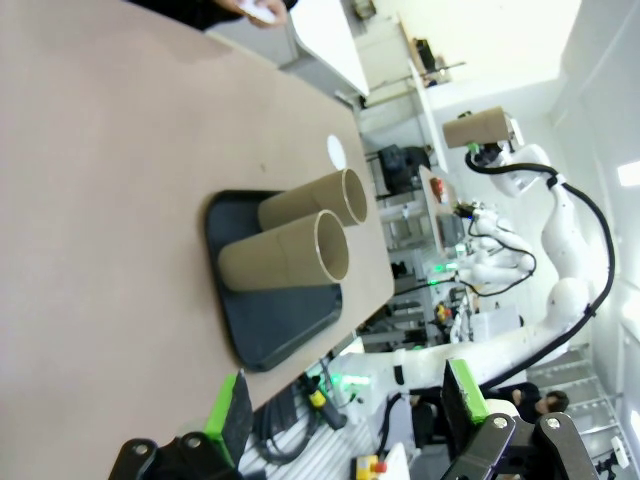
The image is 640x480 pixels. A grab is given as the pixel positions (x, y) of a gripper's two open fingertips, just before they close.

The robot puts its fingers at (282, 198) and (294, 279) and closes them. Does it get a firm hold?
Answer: No

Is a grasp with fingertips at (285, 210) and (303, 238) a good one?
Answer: Yes

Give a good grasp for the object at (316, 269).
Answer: [[293, 215], [310, 292]]

